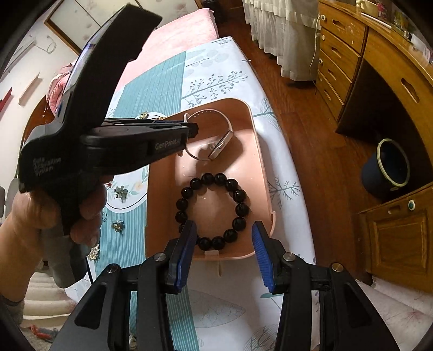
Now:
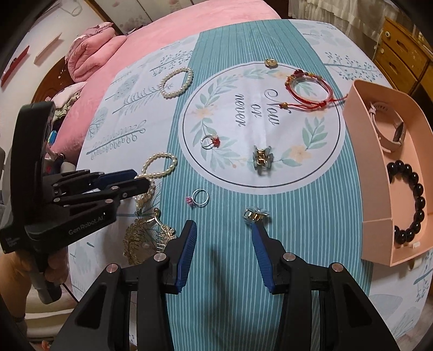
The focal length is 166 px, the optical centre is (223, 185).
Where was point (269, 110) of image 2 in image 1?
hidden
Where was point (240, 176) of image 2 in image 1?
[116, 203]
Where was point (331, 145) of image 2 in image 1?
hidden
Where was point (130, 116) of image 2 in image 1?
hidden
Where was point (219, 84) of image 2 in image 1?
hidden
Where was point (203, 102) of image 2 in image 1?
hidden
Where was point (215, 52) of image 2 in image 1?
[124, 110]
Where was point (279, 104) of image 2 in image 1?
hidden
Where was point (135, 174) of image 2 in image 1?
hidden
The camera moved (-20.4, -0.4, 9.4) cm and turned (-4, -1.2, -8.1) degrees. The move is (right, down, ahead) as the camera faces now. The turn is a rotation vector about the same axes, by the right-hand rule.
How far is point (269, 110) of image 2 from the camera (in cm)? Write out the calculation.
Match in image 1: hidden, so can't triangulate
Depth by eye ≈ 17.0 cm
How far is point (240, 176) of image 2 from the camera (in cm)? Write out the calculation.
Match in image 1: (116, 203)
Lens distortion: too large to triangulate
Depth by eye ≈ 15.9 cm
